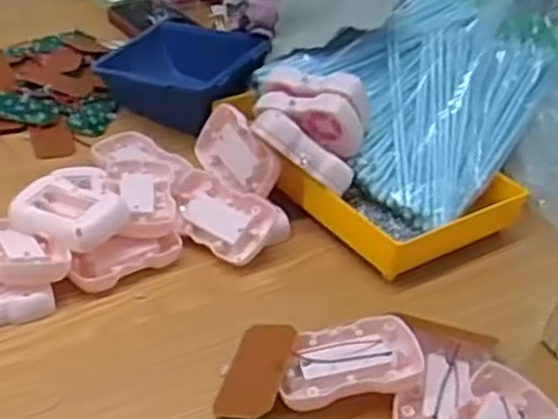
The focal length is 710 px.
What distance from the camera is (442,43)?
0.632 meters

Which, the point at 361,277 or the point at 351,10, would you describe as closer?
the point at 361,277

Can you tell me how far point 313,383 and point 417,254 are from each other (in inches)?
5.93

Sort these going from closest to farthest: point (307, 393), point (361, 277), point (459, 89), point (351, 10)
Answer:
point (307, 393), point (361, 277), point (459, 89), point (351, 10)

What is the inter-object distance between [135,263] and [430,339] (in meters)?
0.207

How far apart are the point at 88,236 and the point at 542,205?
1.188 feet

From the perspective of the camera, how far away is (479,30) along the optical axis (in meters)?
0.630

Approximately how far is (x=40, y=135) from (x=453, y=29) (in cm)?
37.4

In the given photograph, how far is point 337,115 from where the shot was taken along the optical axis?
552mm

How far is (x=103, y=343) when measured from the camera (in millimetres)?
448

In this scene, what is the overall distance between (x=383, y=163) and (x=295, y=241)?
0.321 ft

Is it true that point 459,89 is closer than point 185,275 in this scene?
No

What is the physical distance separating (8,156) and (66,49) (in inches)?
8.34

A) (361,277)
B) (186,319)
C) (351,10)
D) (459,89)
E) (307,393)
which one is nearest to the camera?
(307,393)

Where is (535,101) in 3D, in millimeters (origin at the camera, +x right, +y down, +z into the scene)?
(214, -89, 641)

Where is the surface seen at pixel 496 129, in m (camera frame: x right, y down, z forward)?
(0.174, -0.063, 0.609)

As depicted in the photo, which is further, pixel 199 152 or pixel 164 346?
pixel 199 152

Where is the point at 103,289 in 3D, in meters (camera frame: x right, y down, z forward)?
(-0.124, 0.056, 0.485)

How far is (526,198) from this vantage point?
1.939 feet

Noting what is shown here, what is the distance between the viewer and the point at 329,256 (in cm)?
55.1

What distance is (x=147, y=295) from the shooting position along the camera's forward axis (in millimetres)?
493

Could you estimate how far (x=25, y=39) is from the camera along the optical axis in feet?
2.657

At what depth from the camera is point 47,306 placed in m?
0.460
